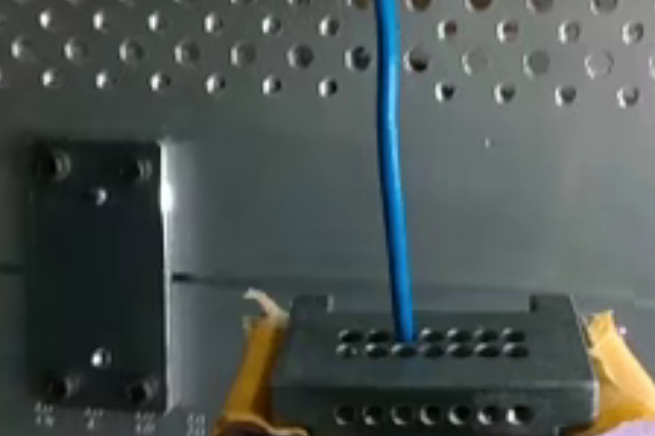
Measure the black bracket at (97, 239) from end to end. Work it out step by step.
Physical span ≈ 9.7 cm
Opposite edges: (97, 141), (97, 405)
Span in pixels = 405 - 141 = 264 px
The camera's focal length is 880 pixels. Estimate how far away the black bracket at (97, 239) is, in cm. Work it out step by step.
Distance from the camera = focal length * physical span / span in pixels = 880 * 9.7 / 264 = 32.3 cm
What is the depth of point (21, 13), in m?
0.31
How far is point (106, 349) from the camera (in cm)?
32.4
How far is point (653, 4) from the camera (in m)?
0.28
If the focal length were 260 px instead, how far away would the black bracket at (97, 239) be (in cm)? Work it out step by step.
Distance from the camera = focal length * physical span / span in pixels = 260 * 9.7 / 264 = 9.6 cm
